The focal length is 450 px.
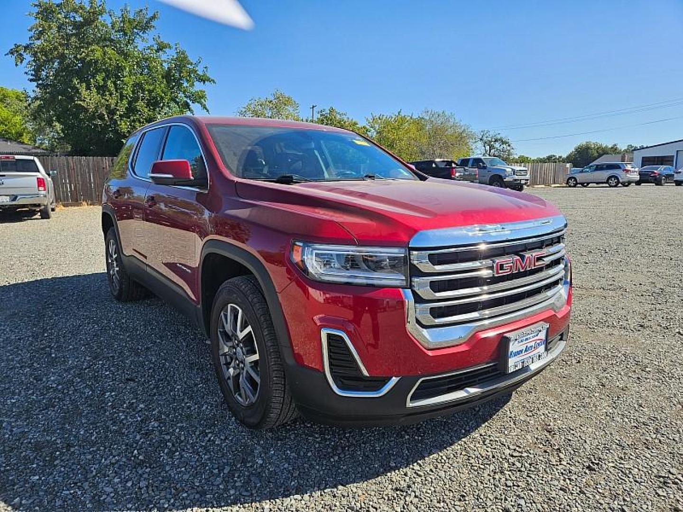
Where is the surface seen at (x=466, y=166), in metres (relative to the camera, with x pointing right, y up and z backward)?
(7.14, 5.12, -25.86)

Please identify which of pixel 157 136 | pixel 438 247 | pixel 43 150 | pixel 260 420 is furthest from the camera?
pixel 43 150

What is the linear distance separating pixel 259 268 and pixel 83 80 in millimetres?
24908

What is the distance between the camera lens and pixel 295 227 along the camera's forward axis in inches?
84.7

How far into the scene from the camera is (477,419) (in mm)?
2701

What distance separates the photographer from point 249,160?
10.2 feet

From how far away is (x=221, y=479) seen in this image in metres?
2.20

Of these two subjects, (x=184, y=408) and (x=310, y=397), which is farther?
(x=184, y=408)

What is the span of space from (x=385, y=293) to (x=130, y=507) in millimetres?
1487

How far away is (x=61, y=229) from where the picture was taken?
1120 centimetres

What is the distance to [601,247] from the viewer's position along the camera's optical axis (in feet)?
25.8

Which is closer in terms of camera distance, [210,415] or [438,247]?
[438,247]

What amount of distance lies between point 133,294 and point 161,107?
2193 cm

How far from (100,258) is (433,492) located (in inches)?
284

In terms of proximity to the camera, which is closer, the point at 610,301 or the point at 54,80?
the point at 610,301

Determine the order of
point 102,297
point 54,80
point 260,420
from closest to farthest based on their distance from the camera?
point 260,420, point 102,297, point 54,80

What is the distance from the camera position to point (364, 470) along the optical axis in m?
2.26

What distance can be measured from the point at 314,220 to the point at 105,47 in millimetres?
27299

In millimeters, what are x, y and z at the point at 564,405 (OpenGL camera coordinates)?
(1401, -939, -2832)

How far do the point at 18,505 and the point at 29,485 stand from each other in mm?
136

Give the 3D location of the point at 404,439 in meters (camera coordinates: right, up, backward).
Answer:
(0.35, -1.02, -2.52)

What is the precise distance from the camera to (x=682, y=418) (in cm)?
266

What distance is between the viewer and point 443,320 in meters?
2.02
